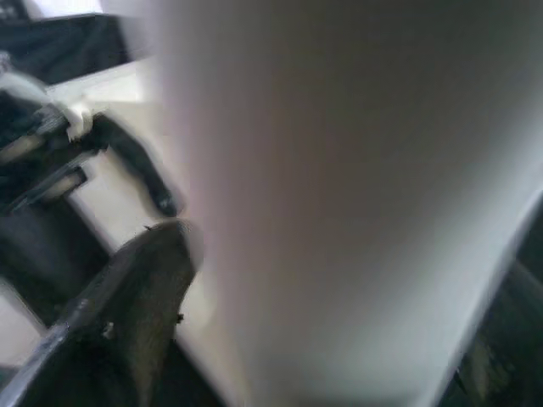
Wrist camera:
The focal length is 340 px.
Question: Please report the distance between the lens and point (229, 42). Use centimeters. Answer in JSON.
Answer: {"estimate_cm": 6.0}

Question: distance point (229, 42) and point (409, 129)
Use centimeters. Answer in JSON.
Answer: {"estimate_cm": 3.5}

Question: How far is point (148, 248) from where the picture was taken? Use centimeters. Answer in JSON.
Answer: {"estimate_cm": 7.1}

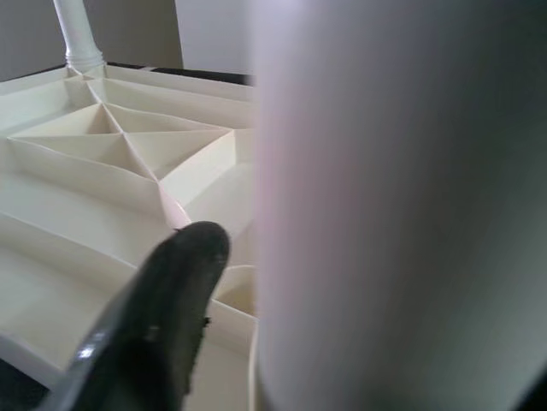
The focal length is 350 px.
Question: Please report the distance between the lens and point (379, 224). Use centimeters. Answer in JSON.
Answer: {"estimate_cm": 6.0}

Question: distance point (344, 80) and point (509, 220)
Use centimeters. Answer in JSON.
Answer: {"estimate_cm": 4.0}

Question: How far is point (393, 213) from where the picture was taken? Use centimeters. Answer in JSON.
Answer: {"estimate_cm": 5.8}

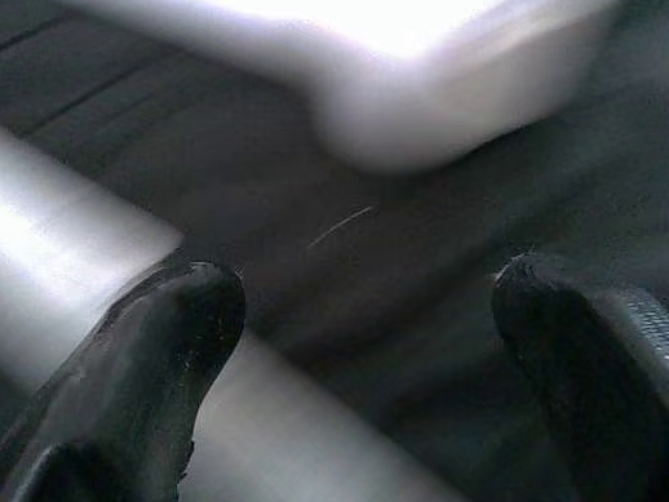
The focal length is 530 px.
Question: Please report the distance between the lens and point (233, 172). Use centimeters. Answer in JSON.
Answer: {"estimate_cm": 17.2}

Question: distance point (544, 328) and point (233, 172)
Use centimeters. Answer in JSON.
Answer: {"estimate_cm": 11.8}

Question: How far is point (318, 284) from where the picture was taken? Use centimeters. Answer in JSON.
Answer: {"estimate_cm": 14.8}

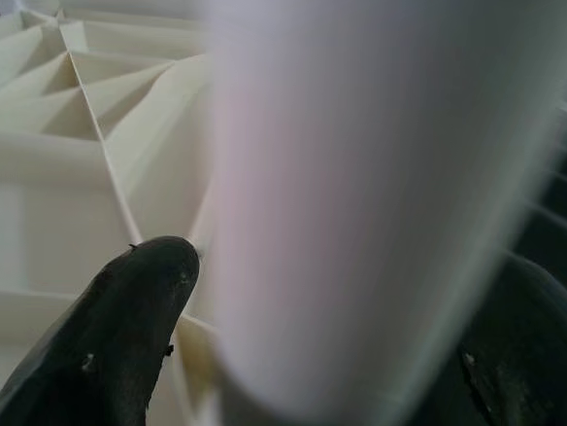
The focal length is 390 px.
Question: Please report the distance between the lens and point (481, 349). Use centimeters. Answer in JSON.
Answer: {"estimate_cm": 7.0}

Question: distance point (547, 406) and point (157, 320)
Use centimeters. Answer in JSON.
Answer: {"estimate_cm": 6.7}

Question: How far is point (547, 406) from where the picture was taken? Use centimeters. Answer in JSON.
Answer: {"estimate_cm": 6.3}

